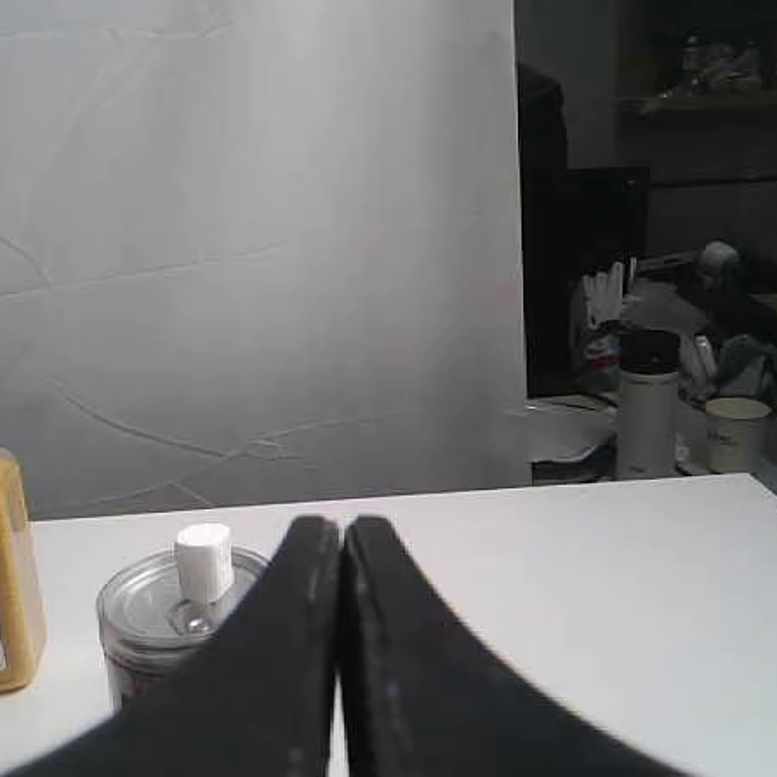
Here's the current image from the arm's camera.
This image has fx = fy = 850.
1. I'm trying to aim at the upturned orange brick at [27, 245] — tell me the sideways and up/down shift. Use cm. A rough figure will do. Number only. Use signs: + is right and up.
no upturned orange brick in view
2. Would the gripper have to move left or right to meet the can at [139, 650]?
left
